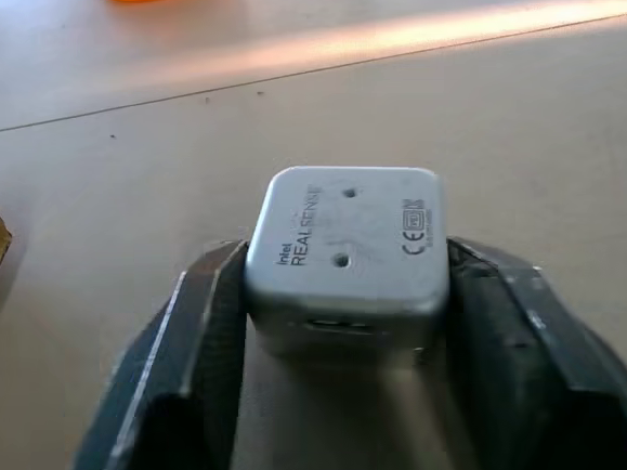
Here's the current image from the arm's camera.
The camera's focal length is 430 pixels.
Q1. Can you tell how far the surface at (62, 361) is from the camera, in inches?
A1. Approximately 3.8 inches

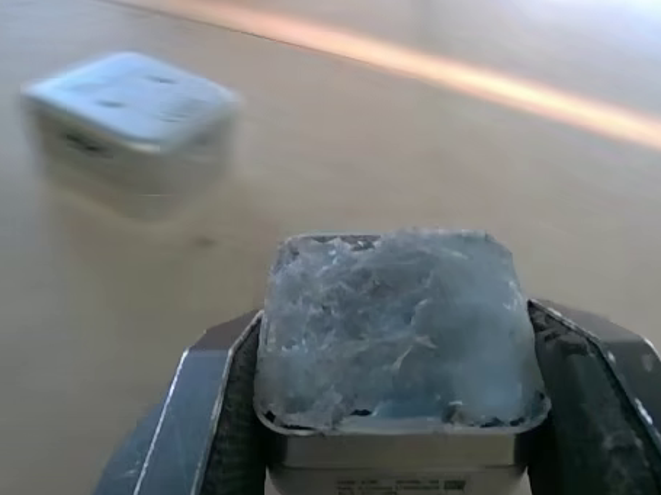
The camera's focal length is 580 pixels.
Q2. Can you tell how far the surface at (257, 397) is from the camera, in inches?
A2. Approximately 3.1 inches

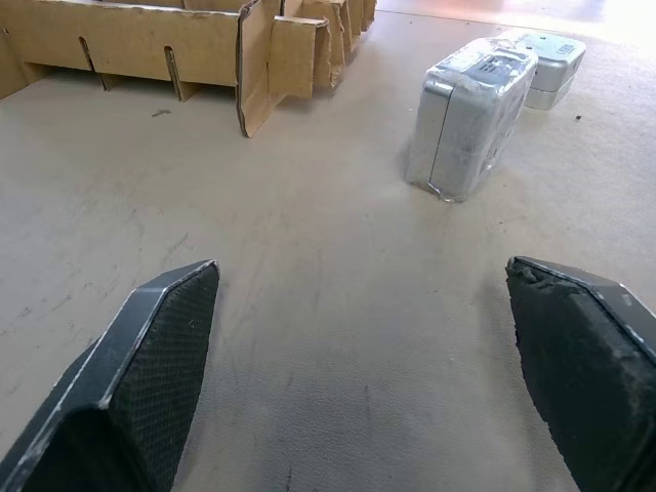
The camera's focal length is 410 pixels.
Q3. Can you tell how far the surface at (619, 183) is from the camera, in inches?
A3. Approximately 5.8 inches

